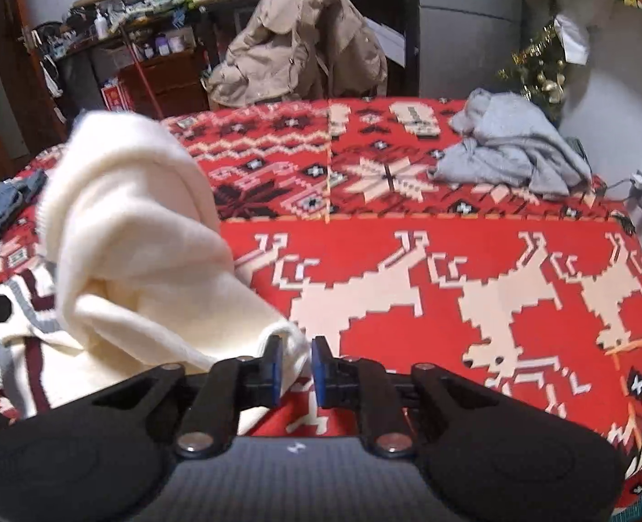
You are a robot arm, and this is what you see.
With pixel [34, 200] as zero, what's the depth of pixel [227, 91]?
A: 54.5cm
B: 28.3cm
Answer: A
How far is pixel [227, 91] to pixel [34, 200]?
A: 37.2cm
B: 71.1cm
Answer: B
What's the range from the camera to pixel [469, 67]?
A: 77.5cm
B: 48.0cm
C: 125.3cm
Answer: C
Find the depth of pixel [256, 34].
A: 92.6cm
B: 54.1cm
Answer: A
